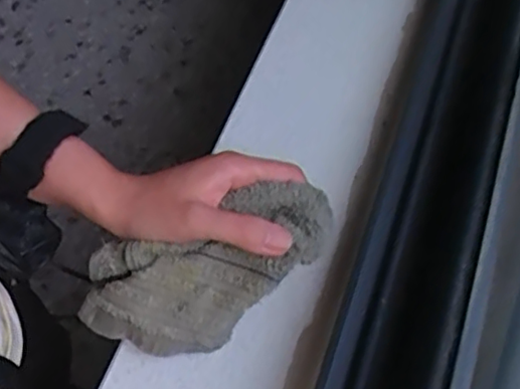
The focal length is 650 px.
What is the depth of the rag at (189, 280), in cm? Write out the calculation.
Opposite edges: (81, 321), (332, 215)
Real size: about 16.3 cm
Size in the image = sqrt((332 - 81)^2 + (321 - 215)^2) = 272 px
Depth = focal length * real size / size in the image = 650 * 16.3 / 272 = 39.0 cm
